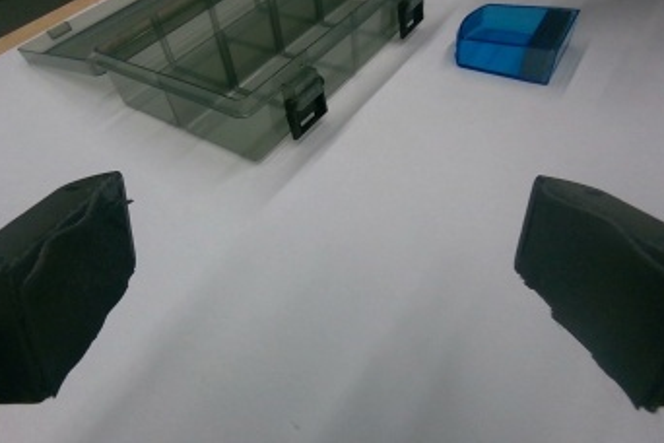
The estimated depth of the case at <241, 65> from the camera is 27.4 centimetres.
The blue box at <513, 41> is approximately 5.9 centimetres in width.
The distance between the lens and the blue box at <513, 41> is 25.5 centimetres.
